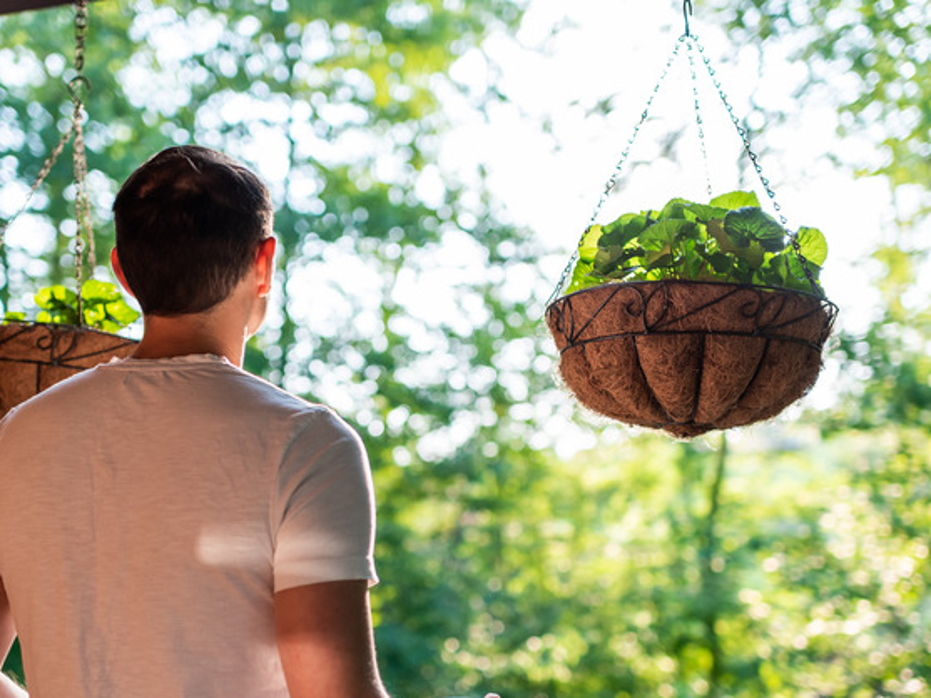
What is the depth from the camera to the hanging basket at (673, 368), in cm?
101.5
